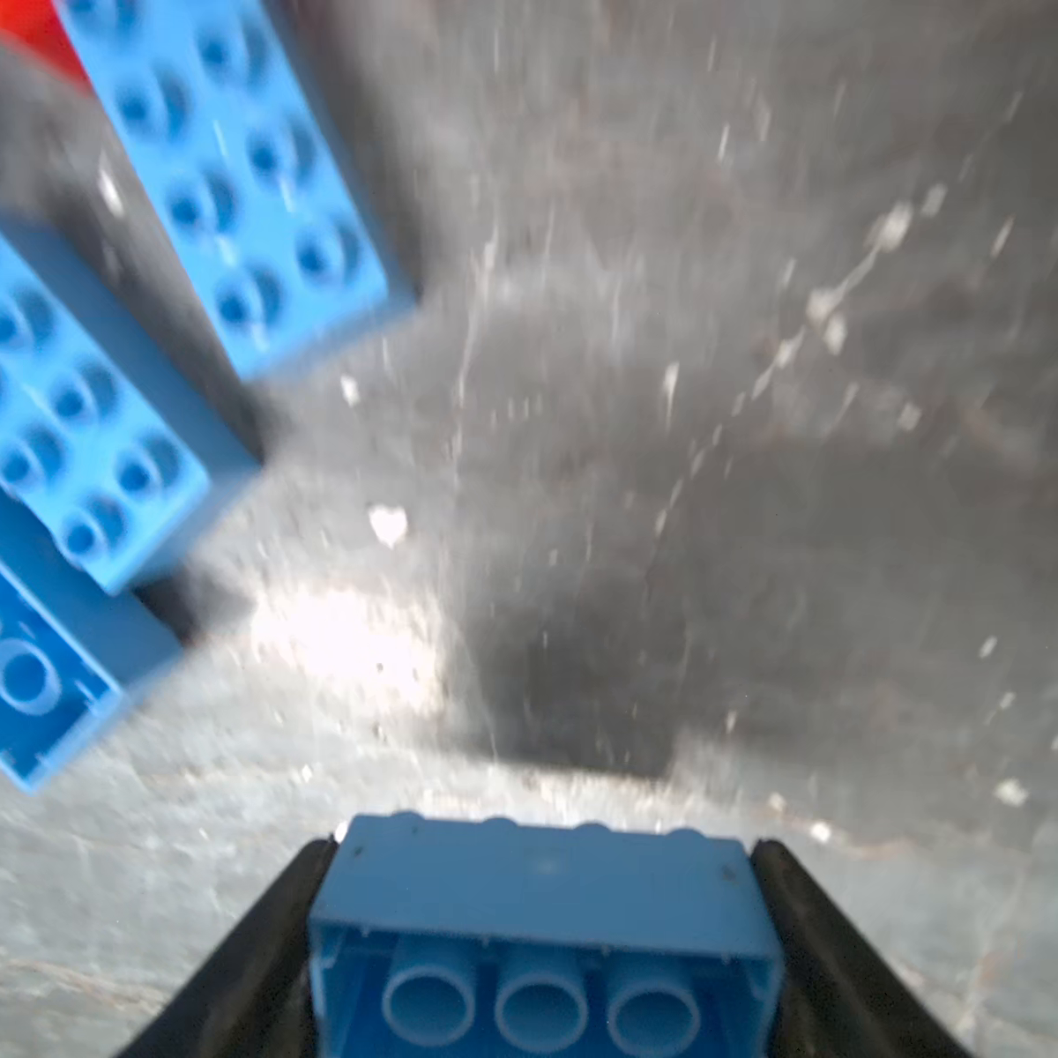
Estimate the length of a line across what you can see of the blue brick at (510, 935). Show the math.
Physical span ≈ 5.8 cm
Opposite edges: (309, 935), (776, 935)
Span in the image = 776 - 309 = 467 px
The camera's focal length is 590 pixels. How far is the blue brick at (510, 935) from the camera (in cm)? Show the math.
Depth = focal length × physical span / span in the image = 590 × 5.8 / 467 = 7.3 cm
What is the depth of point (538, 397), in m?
0.120
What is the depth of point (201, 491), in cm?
11.0
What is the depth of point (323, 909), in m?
0.074
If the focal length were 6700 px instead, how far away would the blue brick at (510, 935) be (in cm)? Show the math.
Depth = focal length × physical span / span in the image = 6700 × 5.8 / 467 = 83.2 cm
